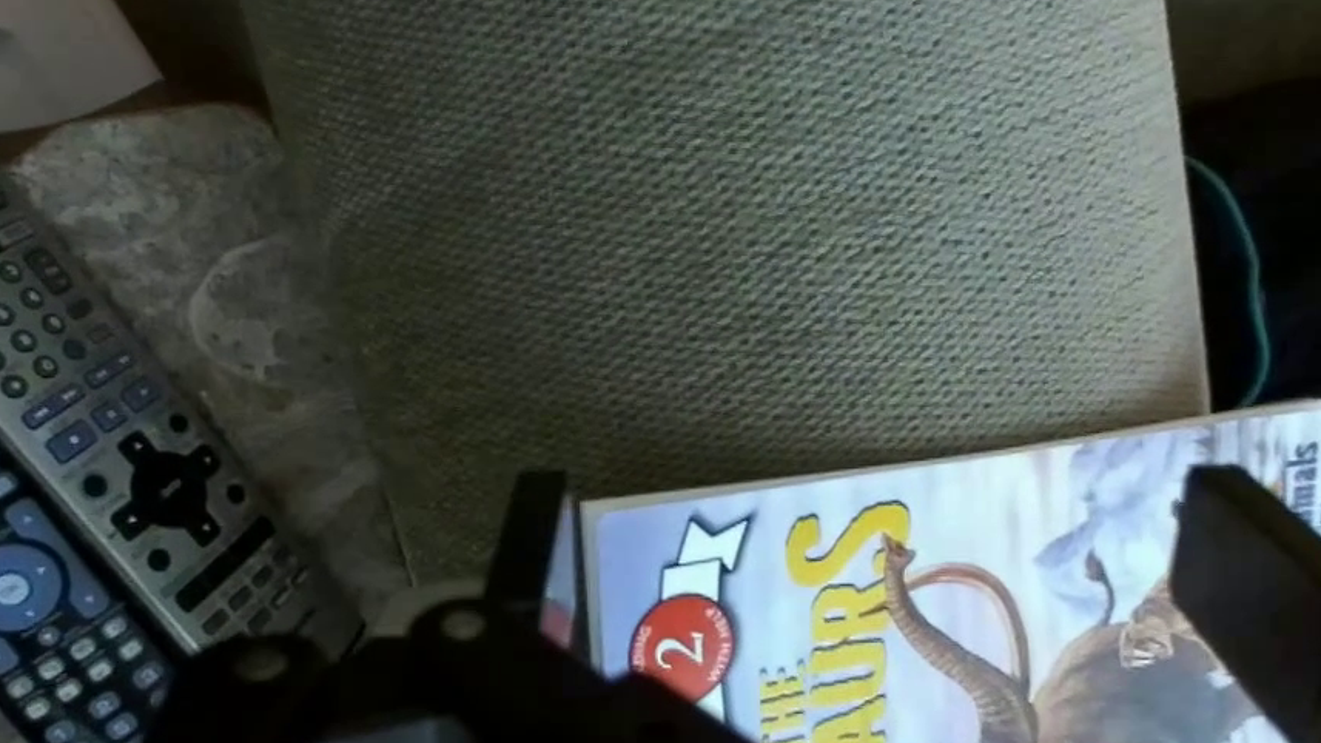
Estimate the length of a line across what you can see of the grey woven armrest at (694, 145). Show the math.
Real size ≈ 23.5 cm
Edges: (310, 189), (1171, 92)
Apparent size = √((1171 − 310)² + (189 − 92)²) = 866 px
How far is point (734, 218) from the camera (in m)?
0.254
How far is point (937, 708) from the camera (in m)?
0.284
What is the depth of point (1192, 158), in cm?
47.5
